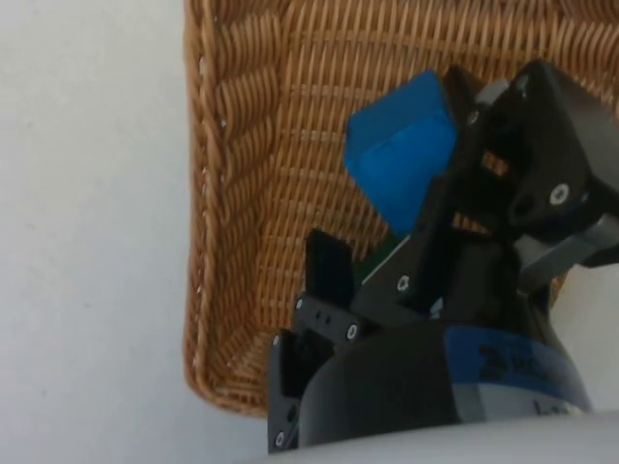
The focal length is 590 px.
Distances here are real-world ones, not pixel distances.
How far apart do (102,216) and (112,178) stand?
0.03m

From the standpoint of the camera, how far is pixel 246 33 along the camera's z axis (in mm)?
260

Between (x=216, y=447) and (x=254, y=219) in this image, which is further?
(x=216, y=447)

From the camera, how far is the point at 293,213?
342mm

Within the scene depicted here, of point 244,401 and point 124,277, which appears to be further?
point 124,277

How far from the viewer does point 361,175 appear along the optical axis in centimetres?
26.3

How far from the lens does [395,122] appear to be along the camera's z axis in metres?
0.26

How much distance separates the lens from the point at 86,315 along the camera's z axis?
42.4 centimetres

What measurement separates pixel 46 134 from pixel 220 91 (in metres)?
0.14

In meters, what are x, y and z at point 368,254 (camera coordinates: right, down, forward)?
(0.034, 0.007, 0.349)

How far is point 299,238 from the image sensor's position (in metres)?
0.35

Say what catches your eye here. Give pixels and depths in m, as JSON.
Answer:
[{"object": "blue block", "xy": [401, 159], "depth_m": 0.255}]

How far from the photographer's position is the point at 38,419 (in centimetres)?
50.1

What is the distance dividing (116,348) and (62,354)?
44 mm

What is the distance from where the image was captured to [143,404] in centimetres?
47.8

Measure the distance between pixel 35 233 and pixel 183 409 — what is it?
18.6 centimetres

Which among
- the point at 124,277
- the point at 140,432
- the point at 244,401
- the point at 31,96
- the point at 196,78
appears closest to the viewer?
the point at 196,78

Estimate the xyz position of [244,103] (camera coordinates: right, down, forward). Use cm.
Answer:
(-3.1, -6.5, 27.4)
